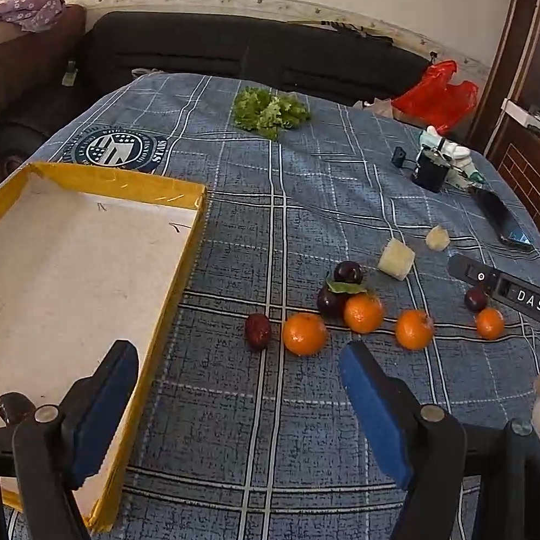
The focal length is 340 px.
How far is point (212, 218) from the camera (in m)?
0.36
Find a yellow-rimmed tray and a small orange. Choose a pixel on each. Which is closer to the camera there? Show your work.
Yellow-rimmed tray: pixel (73, 259), depth ≈ 29.0 cm
Small orange: pixel (303, 335), depth ≈ 23.8 cm
Comparison: 23.8 < 29.0
Closer to the camera: small orange
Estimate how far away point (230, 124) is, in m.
0.52
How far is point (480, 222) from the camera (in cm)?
42.8
